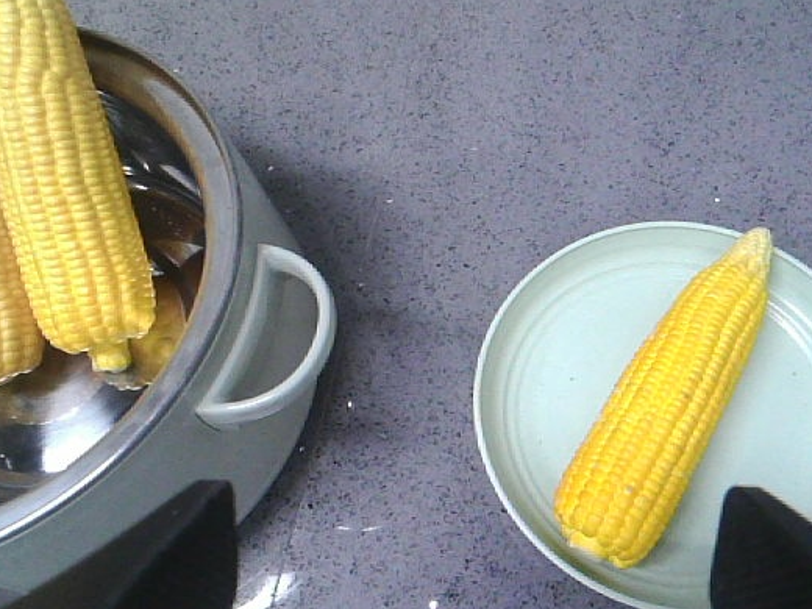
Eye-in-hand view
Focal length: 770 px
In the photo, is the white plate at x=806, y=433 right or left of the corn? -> right
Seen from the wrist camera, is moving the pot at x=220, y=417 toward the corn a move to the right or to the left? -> right
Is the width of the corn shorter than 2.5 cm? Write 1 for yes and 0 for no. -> 0
